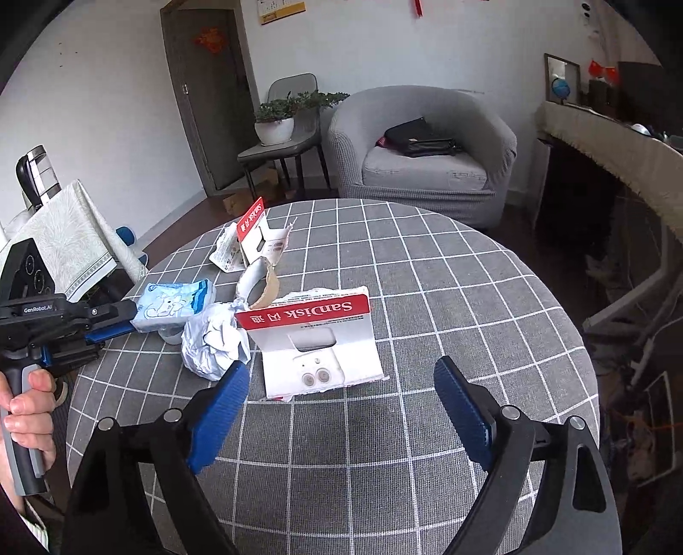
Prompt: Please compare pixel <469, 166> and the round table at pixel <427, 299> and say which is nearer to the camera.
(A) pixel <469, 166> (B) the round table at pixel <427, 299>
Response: B

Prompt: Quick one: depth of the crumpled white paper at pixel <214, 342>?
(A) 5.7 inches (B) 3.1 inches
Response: A

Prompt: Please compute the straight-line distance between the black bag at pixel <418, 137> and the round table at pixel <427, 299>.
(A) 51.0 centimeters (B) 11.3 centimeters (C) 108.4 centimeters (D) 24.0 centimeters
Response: C

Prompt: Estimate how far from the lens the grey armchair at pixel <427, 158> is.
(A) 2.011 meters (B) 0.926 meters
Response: B

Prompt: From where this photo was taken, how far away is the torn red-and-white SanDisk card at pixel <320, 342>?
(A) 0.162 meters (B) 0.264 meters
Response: A

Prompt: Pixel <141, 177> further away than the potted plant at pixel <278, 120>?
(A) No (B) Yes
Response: B

